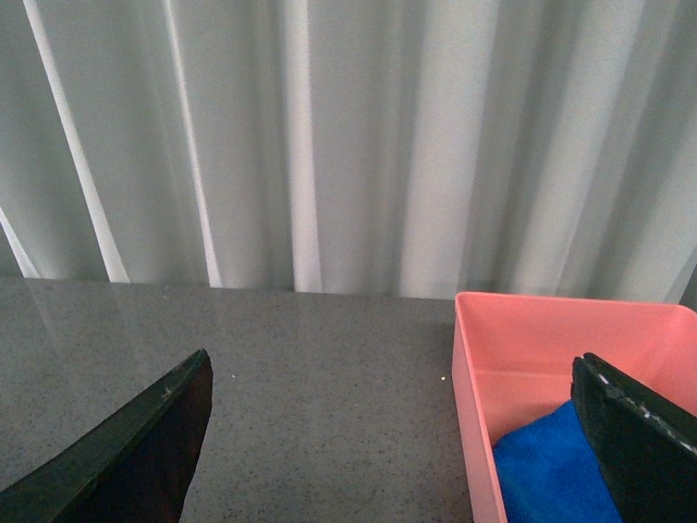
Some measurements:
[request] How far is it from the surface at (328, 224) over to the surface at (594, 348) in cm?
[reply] 36.5 centimetres
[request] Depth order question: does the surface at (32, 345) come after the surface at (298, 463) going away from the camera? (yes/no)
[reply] yes
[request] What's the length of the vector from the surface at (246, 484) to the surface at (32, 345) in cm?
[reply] 36.7 centimetres
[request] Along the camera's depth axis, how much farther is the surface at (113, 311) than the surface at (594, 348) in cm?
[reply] 12.0 centimetres
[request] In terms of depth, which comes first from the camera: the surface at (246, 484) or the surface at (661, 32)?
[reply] the surface at (246, 484)
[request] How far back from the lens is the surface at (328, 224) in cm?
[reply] 60.8 centimetres
